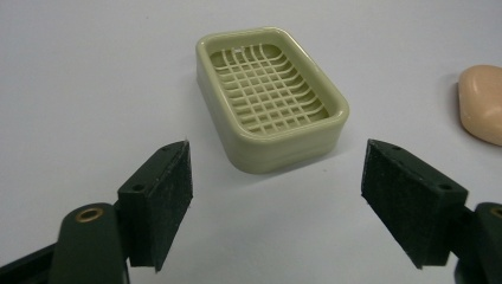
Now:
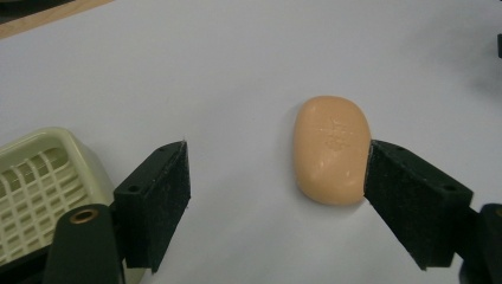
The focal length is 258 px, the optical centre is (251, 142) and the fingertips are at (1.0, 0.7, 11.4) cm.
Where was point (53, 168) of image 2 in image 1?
[268, 57]
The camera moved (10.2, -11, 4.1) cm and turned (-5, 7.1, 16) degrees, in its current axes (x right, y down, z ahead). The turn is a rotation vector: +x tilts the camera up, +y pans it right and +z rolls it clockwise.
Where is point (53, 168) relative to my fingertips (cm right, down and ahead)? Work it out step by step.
Same point in image 1: (268, 57)
Lens distortion: small
Corrected for the turn = (268, 57) rotated by (5, -7.1, -16) degrees = (208, 34)
Disparity in x = 208 - 53 = 155 px
Pixels from centre = 208 - 251 = -43 px
Depth = (focal length * move right - pixels from centre * move ahead) / disparity = (258 * 10.2 - (-43) * 4.1) / 155 = (2631.6 - (-176.3)) / 155 = 2807.9 / 155 = 18.1 cm
Right of the camera = (x - centre x) * depth / focal length = (53 - 251) * 18.1 / 258 = -13.9 cm
Down from the camera = (y - centre y) * depth / focal length = (168 - 142) * 18.1 / 258 = 1.8 cm
From the fingertips = (right, down, depth) - fingertips = (-13.9, 1.8, 18.1) - (1.0, 0.7, 11.4) = (-14.9, 1.1, 6.7) cm
If I closed now, would that point be between the fingertips? no
